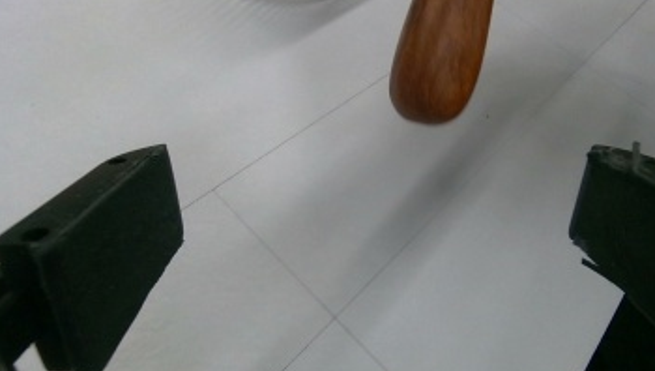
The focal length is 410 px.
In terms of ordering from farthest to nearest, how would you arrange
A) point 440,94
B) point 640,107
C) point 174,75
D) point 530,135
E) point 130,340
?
point 640,107, point 530,135, point 174,75, point 130,340, point 440,94

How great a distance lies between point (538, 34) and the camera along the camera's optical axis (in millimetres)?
344

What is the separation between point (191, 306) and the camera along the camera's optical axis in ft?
0.615

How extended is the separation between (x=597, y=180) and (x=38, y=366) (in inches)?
8.14

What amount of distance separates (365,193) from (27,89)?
7.76 inches

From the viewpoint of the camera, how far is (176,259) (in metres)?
0.197

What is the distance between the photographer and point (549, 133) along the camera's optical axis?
0.282 meters

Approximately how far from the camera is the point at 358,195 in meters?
0.232

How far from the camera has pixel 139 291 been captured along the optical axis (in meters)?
0.078

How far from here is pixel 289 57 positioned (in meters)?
0.280

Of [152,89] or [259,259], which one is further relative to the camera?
[152,89]

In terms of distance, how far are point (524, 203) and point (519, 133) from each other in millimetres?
57

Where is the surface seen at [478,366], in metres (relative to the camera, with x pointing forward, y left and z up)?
(0.191, -0.074, -0.088)

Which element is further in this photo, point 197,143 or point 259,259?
point 197,143

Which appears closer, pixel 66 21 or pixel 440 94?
pixel 440 94

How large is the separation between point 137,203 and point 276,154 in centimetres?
16.3

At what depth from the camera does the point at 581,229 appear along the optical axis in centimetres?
8.4

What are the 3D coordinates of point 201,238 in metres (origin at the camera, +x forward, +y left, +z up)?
(0.205, 0.062, -0.027)

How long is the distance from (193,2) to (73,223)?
10.72 inches

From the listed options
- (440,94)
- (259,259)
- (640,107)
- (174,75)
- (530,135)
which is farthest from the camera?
(640,107)

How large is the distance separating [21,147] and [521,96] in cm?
31.6

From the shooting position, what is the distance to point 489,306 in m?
0.208

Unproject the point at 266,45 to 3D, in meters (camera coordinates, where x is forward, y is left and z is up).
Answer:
(0.283, 0.041, 0.095)
